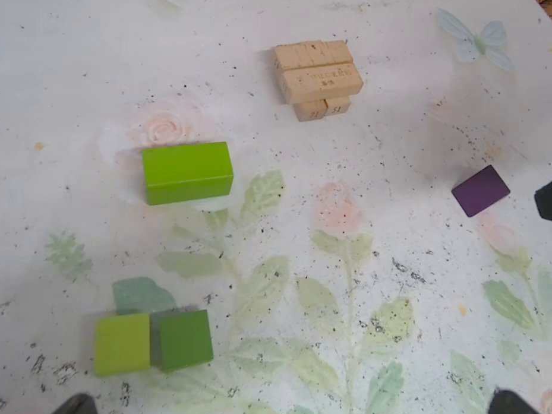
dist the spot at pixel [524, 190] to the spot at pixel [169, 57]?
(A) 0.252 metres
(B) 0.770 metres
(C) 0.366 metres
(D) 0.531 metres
C
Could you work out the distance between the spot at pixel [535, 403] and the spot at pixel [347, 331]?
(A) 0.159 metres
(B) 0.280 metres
A
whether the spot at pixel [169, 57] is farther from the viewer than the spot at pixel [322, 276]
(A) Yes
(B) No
A
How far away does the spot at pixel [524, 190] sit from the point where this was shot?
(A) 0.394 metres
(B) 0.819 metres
A
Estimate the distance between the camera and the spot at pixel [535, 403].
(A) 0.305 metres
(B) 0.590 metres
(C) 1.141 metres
A
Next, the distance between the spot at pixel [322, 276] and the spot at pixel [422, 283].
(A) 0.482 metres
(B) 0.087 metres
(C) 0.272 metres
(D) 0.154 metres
B
